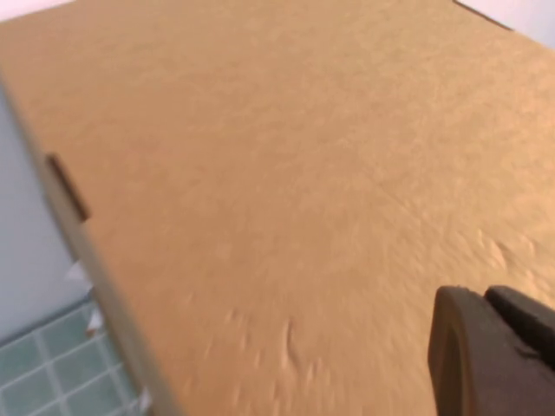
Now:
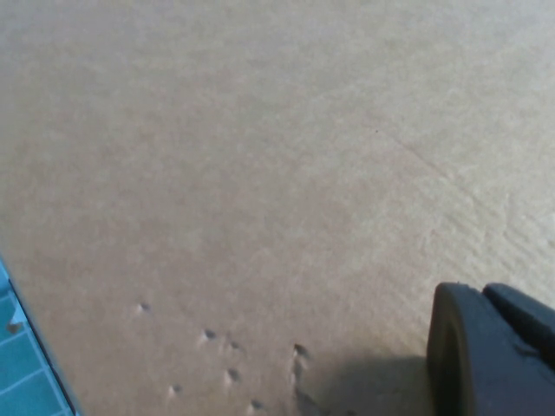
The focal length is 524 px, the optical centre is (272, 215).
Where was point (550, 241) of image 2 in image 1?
[474, 251]
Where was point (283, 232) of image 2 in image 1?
[285, 246]
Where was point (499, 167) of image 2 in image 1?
[444, 198]
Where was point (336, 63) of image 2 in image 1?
[331, 123]
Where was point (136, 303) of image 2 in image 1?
[188, 292]
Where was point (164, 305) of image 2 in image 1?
[206, 293]
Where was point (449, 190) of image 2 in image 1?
[405, 215]
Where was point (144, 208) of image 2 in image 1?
[193, 231]
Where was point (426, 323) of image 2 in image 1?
[377, 304]
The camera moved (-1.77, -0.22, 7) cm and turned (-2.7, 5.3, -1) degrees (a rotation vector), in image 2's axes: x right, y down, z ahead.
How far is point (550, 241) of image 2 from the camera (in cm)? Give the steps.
Same point in image 1: (474, 251)
Lens distortion: small
Corrected for the turn = (474, 251) rotated by (2.7, -5.3, 1) degrees = (419, 229)
Disparity in x = 419 - 550 = -131 px
Pixels from centre = 419 - 272 = 147 px
Depth = (focal length * move right - pixels from centre * move ahead) / disparity = (524 * (-1.77) - 147 * 7) / (-131) = (-927.48 - 1029) / (-131) = -1956.48 / (-131) = 14.9 cm
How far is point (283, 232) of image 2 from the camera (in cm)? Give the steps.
Same point in image 1: (285, 246)
Lens distortion: small
Corrected for the turn = (285, 246) rotated by (2.7, -5.3, 1) degrees = (236, 221)
Disparity in x = 236 - 283 = -47 px
Pixels from centre = 236 - 272 = -36 px
Depth = (focal length * move right - pixels from centre * move ahead) / disparity = (524 * (-1.77) - (-36) * 7) / (-47) = (-927.48 - (-252)) / (-47) = -675.48 / (-47) = 14.4 cm
